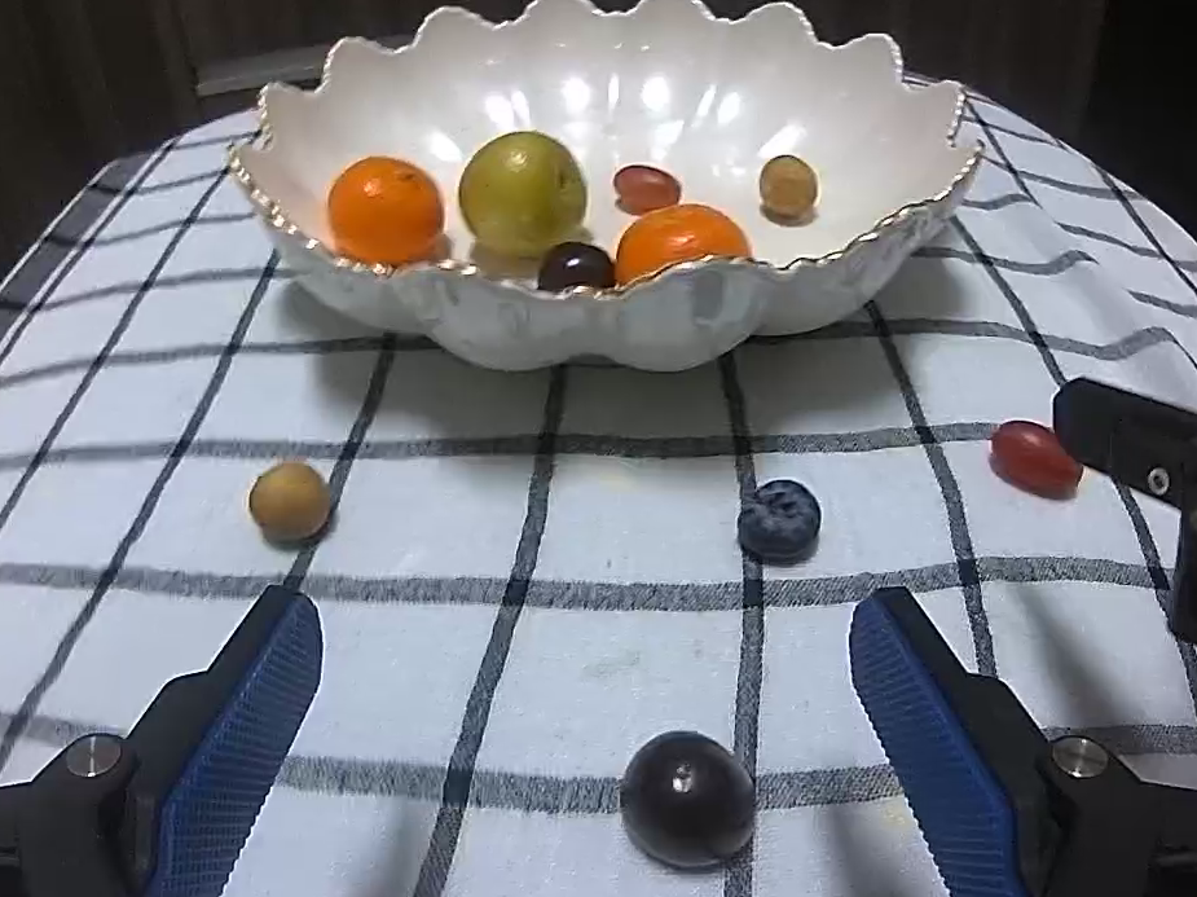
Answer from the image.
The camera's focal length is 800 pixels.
For the blueberry, the width is 22 mm.
The actual distance between the dark round grape near column 687, row 799 and the tan round longan near column 291, row 502 is close to 130 mm.
The distance between the lens and the white scalloped bowl is 225 mm.
In camera coordinates, the dark round grape has a depth of 133 mm.
